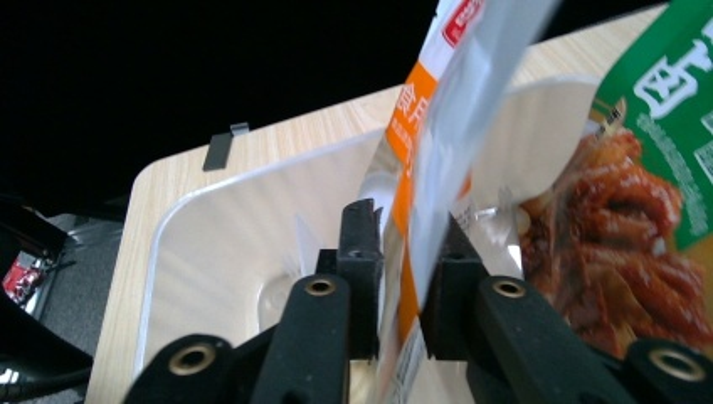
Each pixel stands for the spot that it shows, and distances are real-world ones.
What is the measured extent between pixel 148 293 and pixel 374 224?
0.396 ft

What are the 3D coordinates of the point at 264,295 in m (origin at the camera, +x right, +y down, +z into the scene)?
(-0.062, 0.063, 0.247)

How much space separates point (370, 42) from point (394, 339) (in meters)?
0.77

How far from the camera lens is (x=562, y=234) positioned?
0.18 metres

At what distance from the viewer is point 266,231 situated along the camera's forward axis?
22.5 centimetres

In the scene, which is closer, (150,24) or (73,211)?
(150,24)

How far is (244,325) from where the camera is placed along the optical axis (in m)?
0.23

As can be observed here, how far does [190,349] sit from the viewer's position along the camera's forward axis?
0.185ft

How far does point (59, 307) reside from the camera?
1.05 metres

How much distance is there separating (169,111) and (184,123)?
42mm

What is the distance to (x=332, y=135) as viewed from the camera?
328 mm

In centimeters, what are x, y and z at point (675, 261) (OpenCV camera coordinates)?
(10.2, 1.9, 11.6)

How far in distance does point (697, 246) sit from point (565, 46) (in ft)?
0.95

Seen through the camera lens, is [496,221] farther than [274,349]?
Yes

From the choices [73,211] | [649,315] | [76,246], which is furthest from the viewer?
[76,246]

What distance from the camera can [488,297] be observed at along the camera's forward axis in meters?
0.07

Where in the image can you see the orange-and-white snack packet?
(438, 127)

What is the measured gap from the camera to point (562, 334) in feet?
0.19
